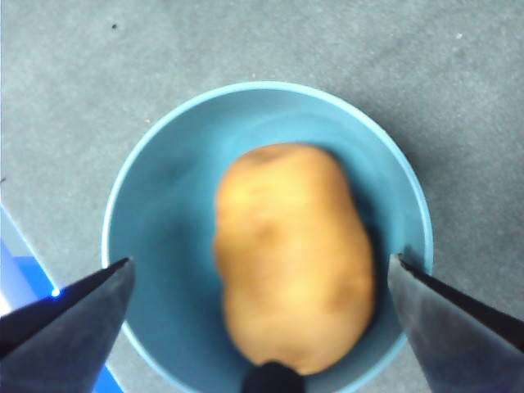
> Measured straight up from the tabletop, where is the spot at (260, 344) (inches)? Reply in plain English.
Measured up from the tabletop, the spot at (260, 344) is at 2.3 inches.
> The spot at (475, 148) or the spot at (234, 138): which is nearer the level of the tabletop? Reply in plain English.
Of the spot at (475, 148) and the spot at (234, 138), the spot at (475, 148) is lower.
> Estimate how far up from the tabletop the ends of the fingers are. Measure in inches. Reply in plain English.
The fingertips are 2.2 inches off the tabletop.
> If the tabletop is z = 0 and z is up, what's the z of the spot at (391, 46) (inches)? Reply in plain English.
Relative to the tabletop, the height of the spot at (391, 46) is 0.0 inches.
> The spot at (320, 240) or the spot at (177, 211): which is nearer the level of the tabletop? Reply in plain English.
Of the spot at (320, 240) and the spot at (177, 211), the spot at (177, 211) is lower.
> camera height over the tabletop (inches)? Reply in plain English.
The lens's height over the tabletop is 7.5 inches.
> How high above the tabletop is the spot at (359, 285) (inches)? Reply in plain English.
The spot at (359, 285) is 2.0 inches above the tabletop.
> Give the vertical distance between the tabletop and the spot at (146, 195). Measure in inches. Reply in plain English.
Measured up from the tabletop, the spot at (146, 195) is at 1.6 inches.
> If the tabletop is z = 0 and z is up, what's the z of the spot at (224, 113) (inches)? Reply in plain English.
Measured up from the tabletop, the spot at (224, 113) is at 1.8 inches.
